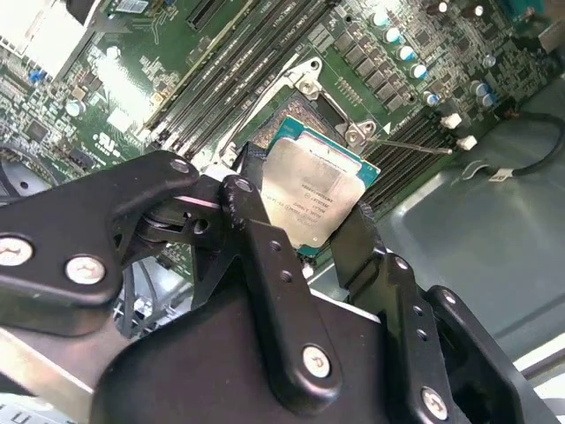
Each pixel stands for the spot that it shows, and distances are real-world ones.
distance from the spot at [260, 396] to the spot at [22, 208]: 0.06 meters
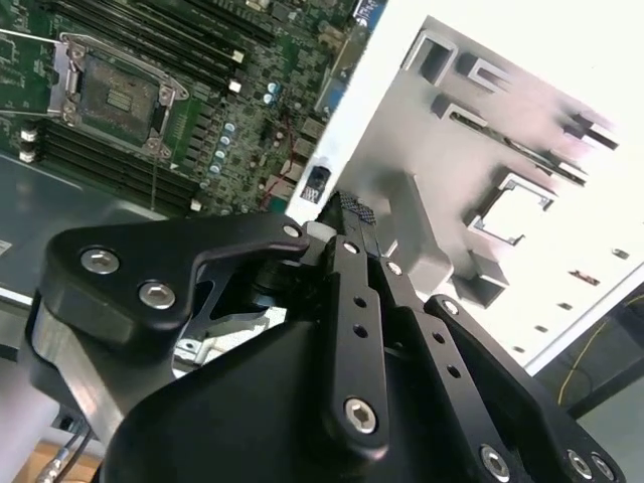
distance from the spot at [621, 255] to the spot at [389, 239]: 0.25 meters
